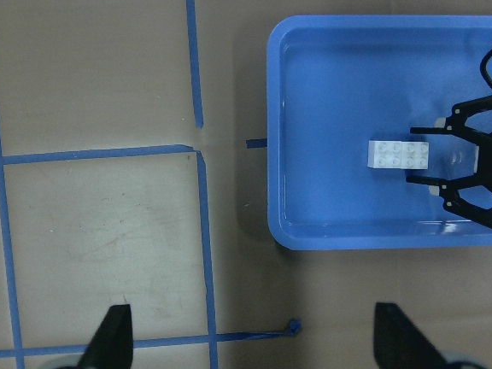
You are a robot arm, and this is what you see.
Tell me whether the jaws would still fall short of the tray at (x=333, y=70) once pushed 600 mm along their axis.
nope
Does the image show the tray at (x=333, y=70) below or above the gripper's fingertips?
above
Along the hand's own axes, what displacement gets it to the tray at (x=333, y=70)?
118 mm right, 138 mm up, 330 mm forward
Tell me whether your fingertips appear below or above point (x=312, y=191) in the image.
below
